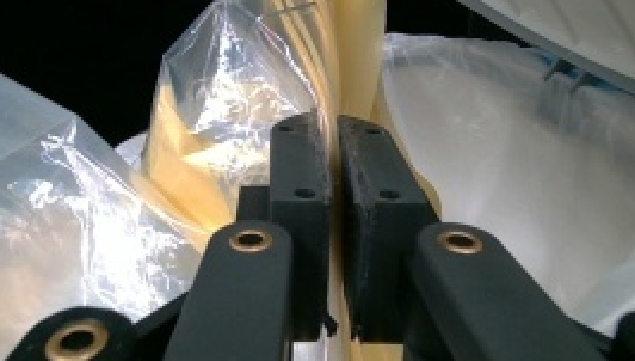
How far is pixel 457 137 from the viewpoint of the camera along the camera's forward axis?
0.30m

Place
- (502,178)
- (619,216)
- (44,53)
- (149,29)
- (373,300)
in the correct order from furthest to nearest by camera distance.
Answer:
(149,29)
(44,53)
(502,178)
(619,216)
(373,300)

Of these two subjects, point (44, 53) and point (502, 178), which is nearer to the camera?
point (502, 178)

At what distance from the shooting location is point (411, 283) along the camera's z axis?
77 millimetres

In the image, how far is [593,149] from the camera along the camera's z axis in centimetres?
22.6

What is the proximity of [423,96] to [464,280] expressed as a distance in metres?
0.24

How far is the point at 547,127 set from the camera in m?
0.24

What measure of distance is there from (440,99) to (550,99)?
65 millimetres

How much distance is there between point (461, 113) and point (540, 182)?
0.193 feet

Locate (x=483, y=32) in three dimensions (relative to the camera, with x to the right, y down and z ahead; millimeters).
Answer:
(93, -84, 294)

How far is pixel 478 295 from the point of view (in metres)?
0.06

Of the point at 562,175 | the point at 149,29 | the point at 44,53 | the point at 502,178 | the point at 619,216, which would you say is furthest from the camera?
the point at 149,29

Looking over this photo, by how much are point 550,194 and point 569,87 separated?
53 millimetres

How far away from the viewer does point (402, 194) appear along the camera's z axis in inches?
3.15

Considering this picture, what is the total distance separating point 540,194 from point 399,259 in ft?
0.67

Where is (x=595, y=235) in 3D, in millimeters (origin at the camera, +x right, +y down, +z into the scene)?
(119, 23, 234)

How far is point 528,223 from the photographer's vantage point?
0.887 feet

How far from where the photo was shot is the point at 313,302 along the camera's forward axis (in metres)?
0.08

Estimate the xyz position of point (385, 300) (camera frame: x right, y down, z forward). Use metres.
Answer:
(0.010, 0.018, 0.082)

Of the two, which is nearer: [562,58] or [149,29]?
[562,58]

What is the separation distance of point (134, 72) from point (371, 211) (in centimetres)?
83.3

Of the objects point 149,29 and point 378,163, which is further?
point 149,29

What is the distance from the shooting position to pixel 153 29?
2.625ft
